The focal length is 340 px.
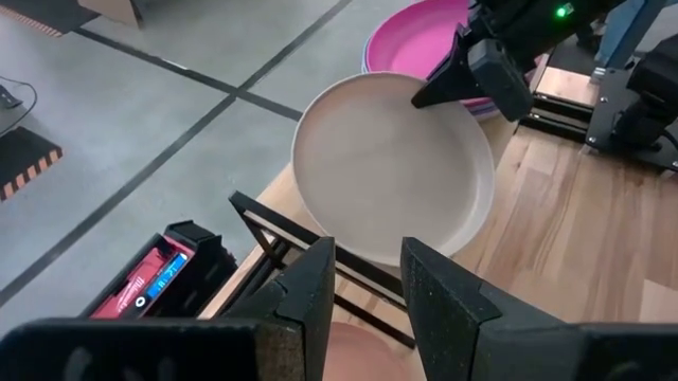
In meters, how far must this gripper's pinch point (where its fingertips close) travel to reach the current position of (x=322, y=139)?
0.217

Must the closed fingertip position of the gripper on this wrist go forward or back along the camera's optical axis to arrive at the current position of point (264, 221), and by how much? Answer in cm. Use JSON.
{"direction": "forward", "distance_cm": 20.7}

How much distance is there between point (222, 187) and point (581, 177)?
1500 millimetres

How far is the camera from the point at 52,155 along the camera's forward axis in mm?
1913

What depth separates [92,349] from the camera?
0.112ft

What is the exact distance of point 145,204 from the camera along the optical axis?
166.2cm

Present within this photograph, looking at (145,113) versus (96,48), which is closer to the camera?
(145,113)

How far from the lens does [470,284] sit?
7.3 centimetres

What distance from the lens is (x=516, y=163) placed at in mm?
542

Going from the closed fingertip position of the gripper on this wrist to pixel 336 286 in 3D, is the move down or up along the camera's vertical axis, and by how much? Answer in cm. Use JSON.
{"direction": "down", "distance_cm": 10.1}

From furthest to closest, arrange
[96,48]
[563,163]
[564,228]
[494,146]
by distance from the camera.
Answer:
[96,48] > [563,163] > [564,228] > [494,146]

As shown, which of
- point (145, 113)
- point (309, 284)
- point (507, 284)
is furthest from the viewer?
point (145, 113)

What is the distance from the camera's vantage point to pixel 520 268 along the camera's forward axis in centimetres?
43.9

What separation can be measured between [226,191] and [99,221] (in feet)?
2.030

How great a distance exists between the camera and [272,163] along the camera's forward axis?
1.750 metres

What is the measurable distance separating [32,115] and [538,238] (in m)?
2.874

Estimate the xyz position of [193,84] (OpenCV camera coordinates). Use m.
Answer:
(-0.972, -0.719, 2.244)

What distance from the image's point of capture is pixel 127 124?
6.718 feet

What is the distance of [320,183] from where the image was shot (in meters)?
0.301

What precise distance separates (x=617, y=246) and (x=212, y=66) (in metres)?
2.476

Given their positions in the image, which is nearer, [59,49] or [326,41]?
[326,41]

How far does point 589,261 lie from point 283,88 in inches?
77.64

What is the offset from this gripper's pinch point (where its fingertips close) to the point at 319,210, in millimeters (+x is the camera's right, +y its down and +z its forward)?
(-28, -5, 177)

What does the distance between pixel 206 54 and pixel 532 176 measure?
8.203 feet

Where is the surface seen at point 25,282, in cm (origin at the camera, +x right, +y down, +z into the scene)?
(-136.1, 38.4, 146.6)

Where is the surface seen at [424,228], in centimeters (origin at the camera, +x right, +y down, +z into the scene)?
(7.2, 3.0, 29.9)

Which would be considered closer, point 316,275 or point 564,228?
point 316,275
